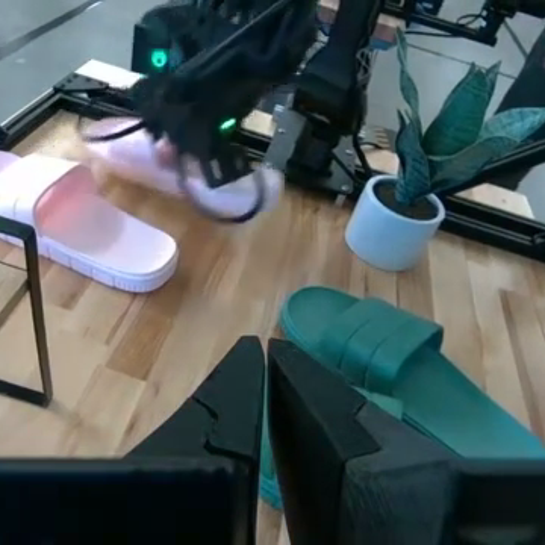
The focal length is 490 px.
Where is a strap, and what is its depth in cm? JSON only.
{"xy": [373, 338], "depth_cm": 43.3}
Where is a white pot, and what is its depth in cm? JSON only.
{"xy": [386, 236], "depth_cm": 56.7}
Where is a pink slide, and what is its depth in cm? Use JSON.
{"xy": [37, 188], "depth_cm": 48.0}
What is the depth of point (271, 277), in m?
0.55
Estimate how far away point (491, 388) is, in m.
0.49
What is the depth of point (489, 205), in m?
0.75
